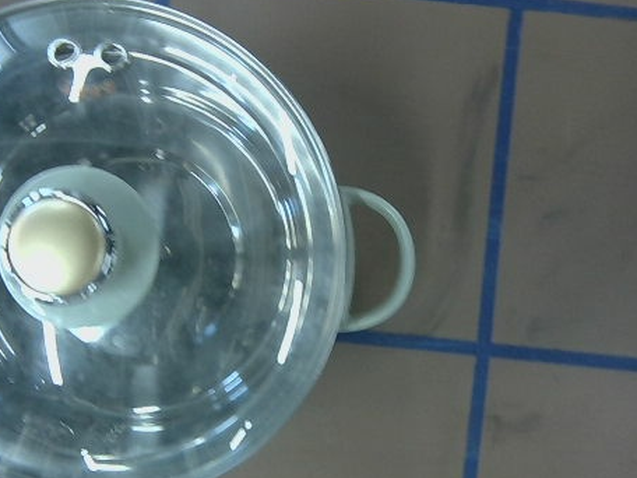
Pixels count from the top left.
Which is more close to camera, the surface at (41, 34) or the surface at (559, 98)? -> the surface at (41, 34)
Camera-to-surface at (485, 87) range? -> about 18.1 inches
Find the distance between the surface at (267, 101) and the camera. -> about 12.5 inches
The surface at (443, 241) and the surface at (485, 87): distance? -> about 4.3 inches
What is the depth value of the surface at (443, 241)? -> about 18.0 inches
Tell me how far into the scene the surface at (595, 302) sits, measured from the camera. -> about 18.3 inches
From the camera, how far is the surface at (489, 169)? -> about 18.1 inches
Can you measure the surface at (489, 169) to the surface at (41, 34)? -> about 11.7 inches
